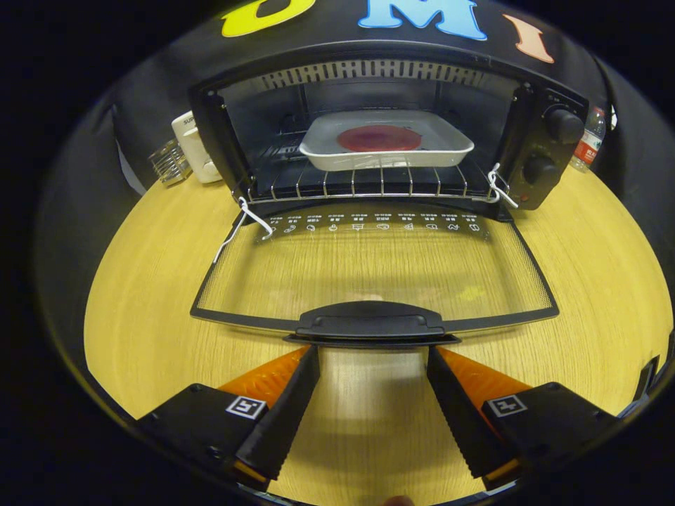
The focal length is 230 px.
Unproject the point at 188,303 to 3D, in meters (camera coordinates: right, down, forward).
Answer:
(-0.158, 0.056, 0.198)

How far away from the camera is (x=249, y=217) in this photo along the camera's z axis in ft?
0.719

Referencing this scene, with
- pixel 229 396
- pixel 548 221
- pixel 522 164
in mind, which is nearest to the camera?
pixel 229 396

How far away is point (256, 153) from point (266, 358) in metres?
0.220

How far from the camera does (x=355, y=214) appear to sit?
0.696ft

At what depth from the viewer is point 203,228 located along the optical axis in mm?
261

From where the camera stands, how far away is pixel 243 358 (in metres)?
0.155

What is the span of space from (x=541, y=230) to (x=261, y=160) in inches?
12.64

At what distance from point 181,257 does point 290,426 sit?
0.254 metres

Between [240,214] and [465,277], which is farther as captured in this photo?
[240,214]

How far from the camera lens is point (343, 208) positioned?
21.9cm

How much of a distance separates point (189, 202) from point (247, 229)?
192 millimetres

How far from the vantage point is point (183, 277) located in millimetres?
221

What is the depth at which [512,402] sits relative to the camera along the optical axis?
49 mm

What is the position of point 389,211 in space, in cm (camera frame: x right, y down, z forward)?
(4.8, -4.5, 20.9)

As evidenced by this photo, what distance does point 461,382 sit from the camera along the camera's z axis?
8.1cm

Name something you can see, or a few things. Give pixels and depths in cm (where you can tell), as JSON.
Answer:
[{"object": "white power strip", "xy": [192, 144]}, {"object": "black toaster oven", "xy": [540, 151], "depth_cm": 11.7}, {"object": "white dish", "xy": [386, 143]}, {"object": "wire rack", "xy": [370, 184]}, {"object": "wooden table", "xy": [152, 296]}, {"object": "plastic bottle", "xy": [588, 144]}]

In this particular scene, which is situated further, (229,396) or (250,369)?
(250,369)
